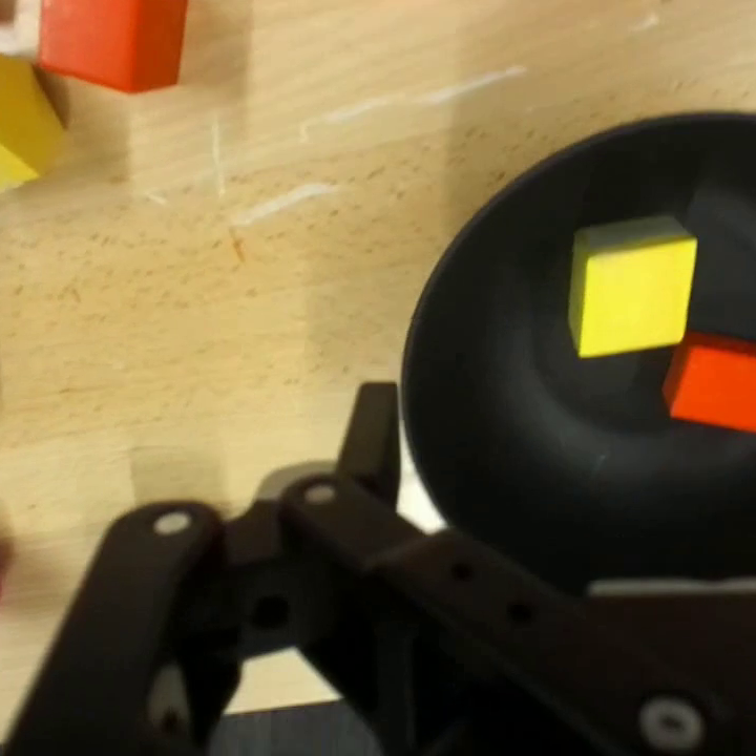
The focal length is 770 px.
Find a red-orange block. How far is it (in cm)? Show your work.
Position in the image: (728, 392)
Edge pixels: (720, 426), (737, 339)
Apparent span = sqrt((737 - 720)^2 + (426 - 339)^2) = 89 px
True span: about 3.1 cm
Distance = focal length * true span / apparent span = 770 * 3.1 / 89 = 26.8 cm
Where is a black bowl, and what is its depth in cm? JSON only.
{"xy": [490, 431], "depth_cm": 27.9}
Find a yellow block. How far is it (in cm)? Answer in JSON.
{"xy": [636, 293], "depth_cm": 23.5}
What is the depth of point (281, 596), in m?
0.113
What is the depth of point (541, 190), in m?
0.220
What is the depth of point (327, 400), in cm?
30.5
